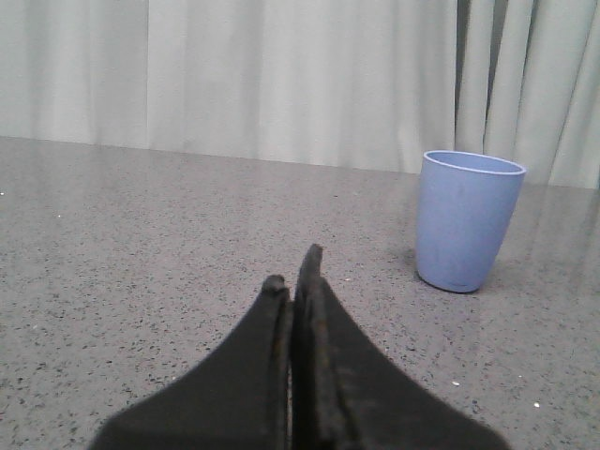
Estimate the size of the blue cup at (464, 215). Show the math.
Real size ≈ 12.2 cm
Opposite edges: (450, 291), (476, 153)
Size in the image = √((476 − 450)² + (291 − 153)²) = 140 px
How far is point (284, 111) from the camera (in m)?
0.76
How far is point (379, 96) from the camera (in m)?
0.76
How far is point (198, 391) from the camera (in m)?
0.07
